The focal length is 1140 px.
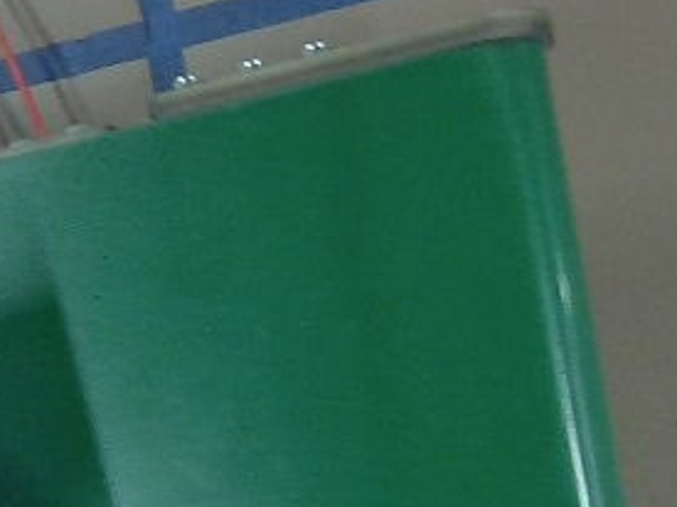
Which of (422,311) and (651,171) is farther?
(651,171)

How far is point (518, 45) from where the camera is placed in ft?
0.748

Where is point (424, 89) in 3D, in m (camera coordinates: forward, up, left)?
(0.229, 0.032, -0.017)

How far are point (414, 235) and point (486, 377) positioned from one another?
3.2 centimetres

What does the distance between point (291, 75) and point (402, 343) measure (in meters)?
0.060

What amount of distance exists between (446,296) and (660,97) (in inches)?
3.74

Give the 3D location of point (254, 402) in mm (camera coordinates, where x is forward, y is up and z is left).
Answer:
(233, -31, 17)

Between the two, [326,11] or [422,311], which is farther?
[326,11]

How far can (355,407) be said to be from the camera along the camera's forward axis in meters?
0.228

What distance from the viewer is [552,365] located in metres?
0.222

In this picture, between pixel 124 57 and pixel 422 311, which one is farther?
pixel 124 57

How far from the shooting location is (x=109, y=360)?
240 millimetres

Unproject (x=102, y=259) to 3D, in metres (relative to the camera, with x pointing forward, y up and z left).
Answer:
(0.241, -0.001, 0.050)

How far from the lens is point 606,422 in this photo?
0.225m

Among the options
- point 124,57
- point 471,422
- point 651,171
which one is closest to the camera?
point 471,422

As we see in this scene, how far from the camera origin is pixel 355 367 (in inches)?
9.02

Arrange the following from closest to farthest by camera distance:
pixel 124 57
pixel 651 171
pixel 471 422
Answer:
pixel 471 422 → pixel 651 171 → pixel 124 57

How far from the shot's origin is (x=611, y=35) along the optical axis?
29.1 centimetres

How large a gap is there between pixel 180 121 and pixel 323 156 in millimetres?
31

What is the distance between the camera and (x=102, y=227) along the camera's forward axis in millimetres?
242

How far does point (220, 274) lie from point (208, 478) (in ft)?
0.140

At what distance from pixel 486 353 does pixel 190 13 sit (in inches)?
5.56

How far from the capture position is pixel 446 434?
0.224 m
